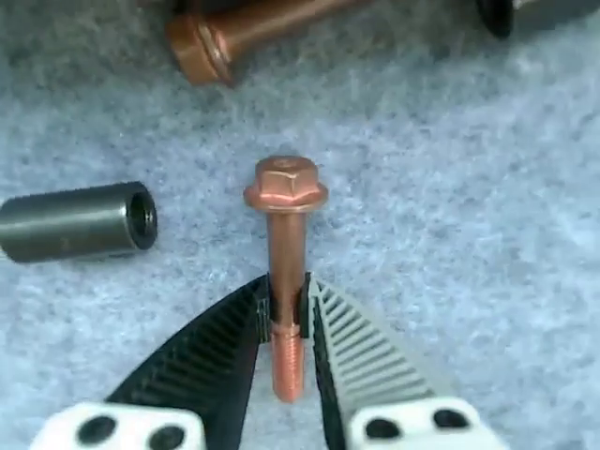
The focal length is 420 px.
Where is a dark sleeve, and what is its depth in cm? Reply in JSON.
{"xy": [80, 221], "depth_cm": 10.2}
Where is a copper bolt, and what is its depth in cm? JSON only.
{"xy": [285, 253], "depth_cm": 10.8}
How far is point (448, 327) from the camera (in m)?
0.129
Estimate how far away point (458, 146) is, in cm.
10.7
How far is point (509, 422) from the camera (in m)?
0.144
